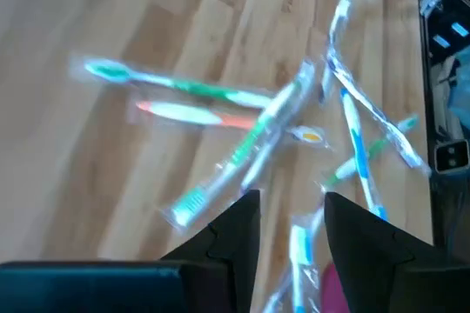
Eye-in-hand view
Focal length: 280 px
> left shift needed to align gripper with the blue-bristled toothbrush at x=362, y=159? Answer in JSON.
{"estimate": false}
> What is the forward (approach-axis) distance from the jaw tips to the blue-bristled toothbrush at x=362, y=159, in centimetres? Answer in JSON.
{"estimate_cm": 20.3}
